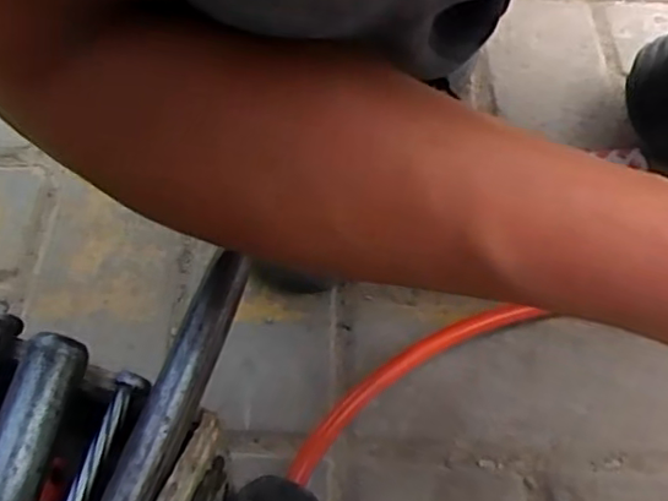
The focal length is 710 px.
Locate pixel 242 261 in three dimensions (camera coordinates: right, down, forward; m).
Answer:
(-0.038, 0.005, 0.289)

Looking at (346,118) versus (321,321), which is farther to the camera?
(321,321)

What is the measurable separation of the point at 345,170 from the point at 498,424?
0.772 feet

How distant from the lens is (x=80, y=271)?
1.427ft

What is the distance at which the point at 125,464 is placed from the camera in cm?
25.2

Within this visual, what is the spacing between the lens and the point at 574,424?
0.388m

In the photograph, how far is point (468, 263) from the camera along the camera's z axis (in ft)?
0.634

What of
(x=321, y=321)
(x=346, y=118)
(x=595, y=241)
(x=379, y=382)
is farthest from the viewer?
(x=321, y=321)

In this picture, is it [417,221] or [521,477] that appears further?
[521,477]

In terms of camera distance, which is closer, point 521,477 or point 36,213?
point 521,477

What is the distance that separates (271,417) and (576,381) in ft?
0.559

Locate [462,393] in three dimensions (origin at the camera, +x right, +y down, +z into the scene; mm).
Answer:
(71, 80, 396)

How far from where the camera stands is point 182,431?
0.863 ft

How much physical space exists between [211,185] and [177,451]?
0.104 meters

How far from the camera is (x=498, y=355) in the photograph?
41.0 centimetres

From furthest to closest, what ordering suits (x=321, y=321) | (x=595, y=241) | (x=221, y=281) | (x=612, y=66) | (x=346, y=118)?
(x=612, y=66), (x=321, y=321), (x=221, y=281), (x=346, y=118), (x=595, y=241)

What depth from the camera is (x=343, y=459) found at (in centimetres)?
36.9

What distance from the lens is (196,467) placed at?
26.0 centimetres

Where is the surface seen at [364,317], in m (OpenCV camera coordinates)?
(0.018, 0.041, 0.425)

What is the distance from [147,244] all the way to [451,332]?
0.201 m

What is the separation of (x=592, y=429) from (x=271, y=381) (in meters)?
0.175

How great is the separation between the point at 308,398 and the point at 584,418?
14.9 cm

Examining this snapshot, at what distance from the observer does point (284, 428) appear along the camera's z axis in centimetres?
38.0
